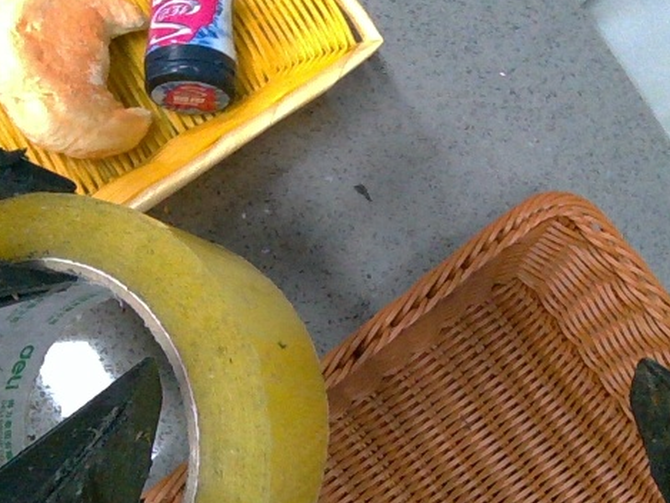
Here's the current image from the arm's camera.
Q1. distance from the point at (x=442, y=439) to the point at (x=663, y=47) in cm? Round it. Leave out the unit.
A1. 29

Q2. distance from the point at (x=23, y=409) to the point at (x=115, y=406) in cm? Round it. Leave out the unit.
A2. 11

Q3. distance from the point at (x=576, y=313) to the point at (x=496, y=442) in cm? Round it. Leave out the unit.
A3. 9

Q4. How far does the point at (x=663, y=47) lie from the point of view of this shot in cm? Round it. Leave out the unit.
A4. 37

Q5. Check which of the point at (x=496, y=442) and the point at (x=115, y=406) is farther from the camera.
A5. point at (x=496, y=442)

